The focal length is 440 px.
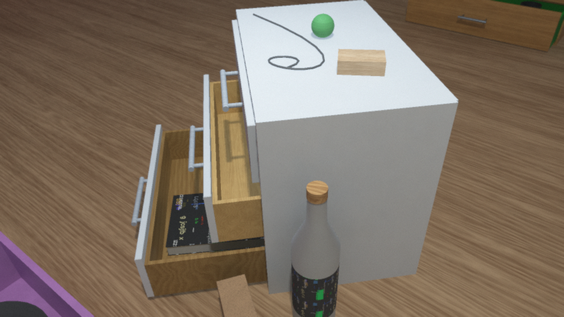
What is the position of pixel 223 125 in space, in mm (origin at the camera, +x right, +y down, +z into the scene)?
(-138, -78, 1032)

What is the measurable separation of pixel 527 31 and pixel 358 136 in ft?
4.434

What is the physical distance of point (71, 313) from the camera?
0.701 meters

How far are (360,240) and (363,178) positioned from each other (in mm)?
143

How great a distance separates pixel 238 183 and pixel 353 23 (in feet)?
1.287

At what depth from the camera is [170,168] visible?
1095 mm

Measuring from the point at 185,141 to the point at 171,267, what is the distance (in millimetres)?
416

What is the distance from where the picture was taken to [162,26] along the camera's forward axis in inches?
76.75

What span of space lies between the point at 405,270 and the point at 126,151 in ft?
2.588

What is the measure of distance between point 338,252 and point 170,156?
0.609 m

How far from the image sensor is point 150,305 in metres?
0.806

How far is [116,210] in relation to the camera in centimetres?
101.1

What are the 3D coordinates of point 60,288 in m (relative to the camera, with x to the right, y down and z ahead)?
(-0.353, 0.208, 0.697)

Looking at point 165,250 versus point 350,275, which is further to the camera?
point 165,250

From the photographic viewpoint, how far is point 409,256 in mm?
810

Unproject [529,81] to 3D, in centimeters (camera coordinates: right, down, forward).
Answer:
(82.0, -25.6, 144.8)

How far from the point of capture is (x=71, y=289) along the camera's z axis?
0.839m

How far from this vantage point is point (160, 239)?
880mm

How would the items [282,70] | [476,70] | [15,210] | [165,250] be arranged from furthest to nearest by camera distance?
[476,70] > [15,210] > [165,250] > [282,70]

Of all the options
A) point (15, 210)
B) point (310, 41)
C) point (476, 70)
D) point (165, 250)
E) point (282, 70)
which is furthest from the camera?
point (476, 70)

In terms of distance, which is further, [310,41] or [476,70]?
[476,70]

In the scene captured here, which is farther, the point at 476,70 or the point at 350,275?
the point at 476,70

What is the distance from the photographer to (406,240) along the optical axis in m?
0.781
